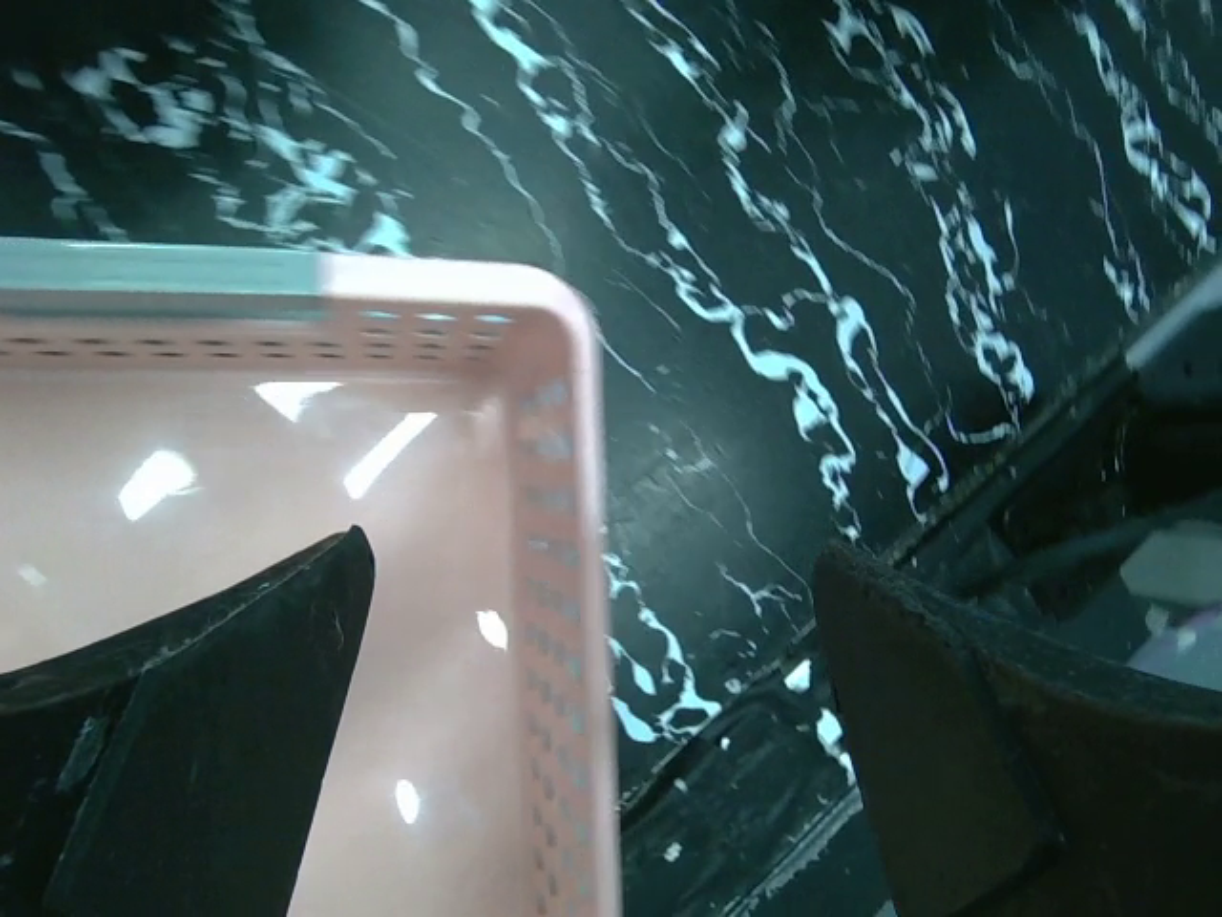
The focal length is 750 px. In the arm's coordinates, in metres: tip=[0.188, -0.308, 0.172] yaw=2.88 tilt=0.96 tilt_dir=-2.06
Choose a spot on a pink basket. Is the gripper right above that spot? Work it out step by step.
Pink basket: at (197, 396)
Spot straight below the gripper: (488, 534)
Gap right in the picture: about -0.095 m
Gap up in the picture: about 0.045 m
Picture right, in the arm's axes = (cos(yaw), sin(yaw)) = (cos(2.88), sin(2.88)) = (-0.966, 0.259)
Picture up, in the arm's axes = (-sin(yaw), cos(yaw)) = (-0.259, -0.966)
Move = gap right * picture right + gap up * picture up = -0.095 * (-0.966, 0.259) + 0.045 * (-0.259, -0.966) = (0.080, -0.068) m
New position = tip + move = (0.188, -0.308) + (0.080, -0.068) = (0.268, -0.376) m
Distance to move = sqrt(0.080^2 + (-0.068)^2) = 0.105 m
Lined up (within 0.02 m)? 0.105 >= 0.02, so no
